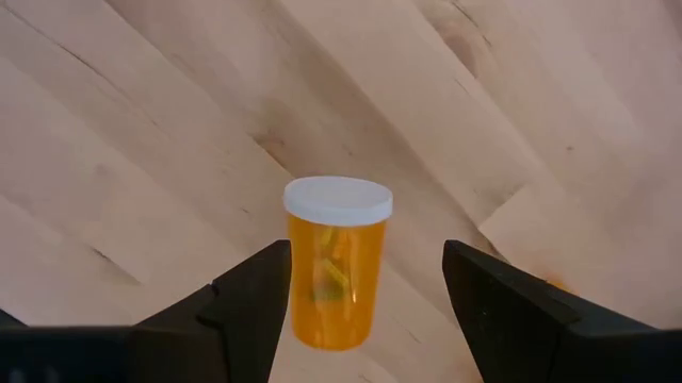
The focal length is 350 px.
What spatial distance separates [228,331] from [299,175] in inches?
4.28

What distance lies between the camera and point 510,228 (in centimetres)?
17.8

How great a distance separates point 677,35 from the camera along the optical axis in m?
0.159

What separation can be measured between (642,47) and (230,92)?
0.191m

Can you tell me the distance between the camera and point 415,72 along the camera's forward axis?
0.512ft

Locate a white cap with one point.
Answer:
(339, 199)

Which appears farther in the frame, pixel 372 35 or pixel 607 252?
pixel 607 252

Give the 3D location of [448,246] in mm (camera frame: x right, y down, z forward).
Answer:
(33, 17, 104)

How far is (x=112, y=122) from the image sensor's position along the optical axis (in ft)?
0.501

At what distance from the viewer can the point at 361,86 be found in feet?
0.512

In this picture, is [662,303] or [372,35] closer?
[372,35]

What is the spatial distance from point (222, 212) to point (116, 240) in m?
0.054

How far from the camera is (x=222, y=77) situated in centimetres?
15.1

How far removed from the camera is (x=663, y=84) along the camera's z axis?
164 mm

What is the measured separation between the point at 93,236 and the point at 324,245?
11.9 centimetres

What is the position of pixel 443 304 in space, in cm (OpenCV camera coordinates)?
(5.7, 6.1, 18.6)

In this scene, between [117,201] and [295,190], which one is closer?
[295,190]

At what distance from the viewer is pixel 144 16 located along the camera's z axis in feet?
0.469
